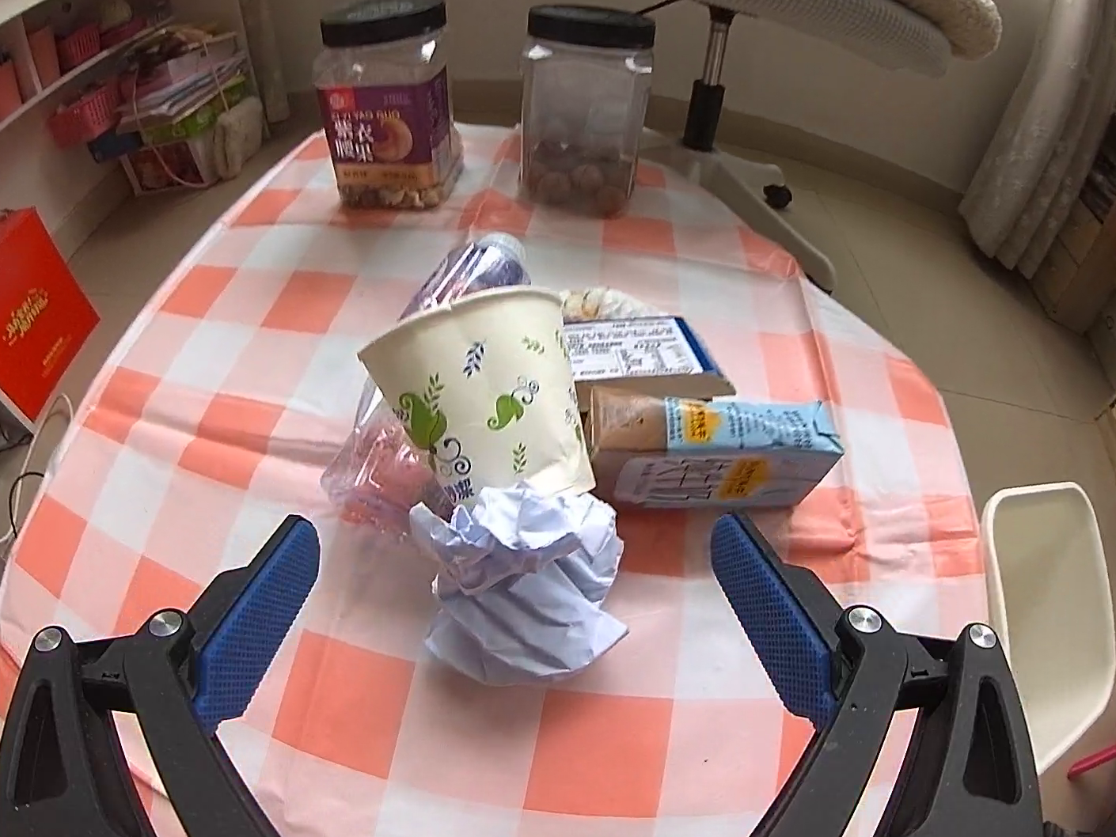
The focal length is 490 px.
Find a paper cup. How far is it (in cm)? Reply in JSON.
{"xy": [474, 373], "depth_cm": 16.8}
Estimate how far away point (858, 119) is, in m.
0.913
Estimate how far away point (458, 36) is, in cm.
96.5
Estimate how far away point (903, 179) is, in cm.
97.2
